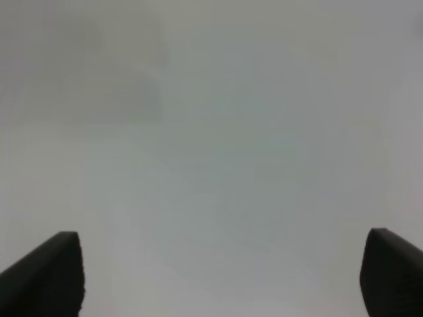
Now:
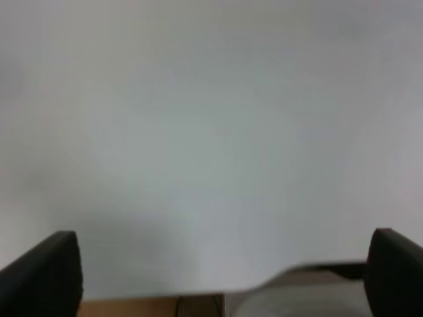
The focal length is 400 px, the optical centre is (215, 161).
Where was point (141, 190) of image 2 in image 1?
out of view
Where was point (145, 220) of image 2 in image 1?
out of view
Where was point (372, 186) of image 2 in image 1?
out of view
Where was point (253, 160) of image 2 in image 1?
out of view
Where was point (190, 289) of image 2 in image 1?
out of view
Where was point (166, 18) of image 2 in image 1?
[218, 304]
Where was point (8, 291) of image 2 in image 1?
on the gripper
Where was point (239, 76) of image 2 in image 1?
out of view
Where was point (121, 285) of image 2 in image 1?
out of view
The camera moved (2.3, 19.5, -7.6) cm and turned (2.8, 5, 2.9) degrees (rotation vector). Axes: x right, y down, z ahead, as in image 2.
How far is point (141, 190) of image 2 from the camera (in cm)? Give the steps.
Match in image 1: out of view, so can't triangulate
Depth: about 32.4 cm
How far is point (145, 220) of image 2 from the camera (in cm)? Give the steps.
Match in image 1: out of view, so can't triangulate
Depth: about 33.0 cm
